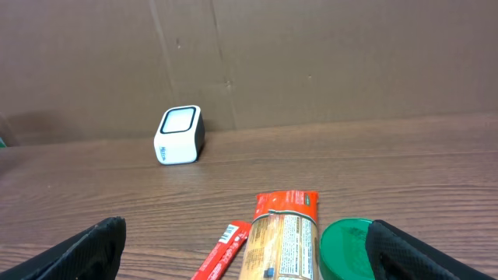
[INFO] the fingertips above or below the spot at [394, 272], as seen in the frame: above
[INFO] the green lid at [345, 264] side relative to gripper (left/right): right
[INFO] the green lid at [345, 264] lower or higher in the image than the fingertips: lower
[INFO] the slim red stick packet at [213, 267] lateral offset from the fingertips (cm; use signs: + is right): -4
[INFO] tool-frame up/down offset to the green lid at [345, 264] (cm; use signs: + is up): -9
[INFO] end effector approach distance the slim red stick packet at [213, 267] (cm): 12
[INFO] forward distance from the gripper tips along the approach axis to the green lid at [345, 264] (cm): 6
